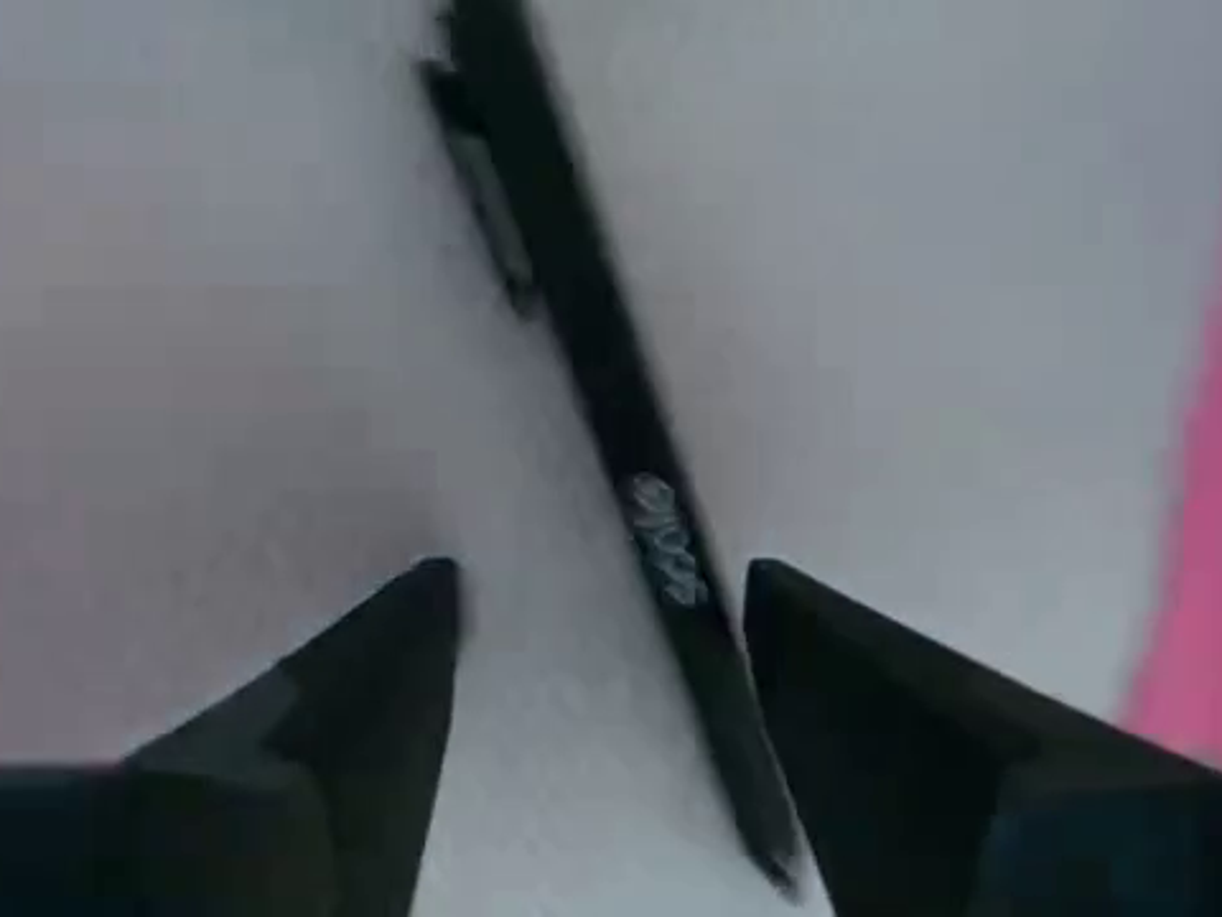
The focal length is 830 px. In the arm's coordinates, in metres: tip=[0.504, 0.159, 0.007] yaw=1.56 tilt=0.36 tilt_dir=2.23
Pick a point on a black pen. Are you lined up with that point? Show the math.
Black pen: at (584, 332)
Where the gripper would land: (584, 585)
Gap right in the picture: about -0.002 m
Gap up in the picture: about 0.035 m
Picture right, in the arm's axes = (cos(yaw), sin(yaw)) = (cos(1.56), sin(1.56)) = (0.011, 1.000)
Picture up, in the arm's axes = (-sin(yaw), cos(yaw)) = (-1.000, 0.011)
Move = gap right * picture right + gap up * picture up = -0.002 * (0.011, 1.000) + 0.035 * (-1.000, 0.011) = (-0.035, -0.002) m
Target = tip + move = (0.504, 0.159) + (-0.035, -0.002) = (0.469, 0.157) m
Distance to move = sqrt((-0.035)^2 + (-0.002)^2) = 0.035 m
Lined up (within 0.02 m)? 0.035 >= 0.02, so no
